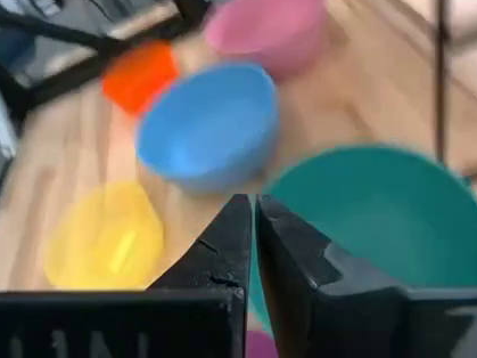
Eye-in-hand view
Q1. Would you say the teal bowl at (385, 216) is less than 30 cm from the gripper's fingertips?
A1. yes

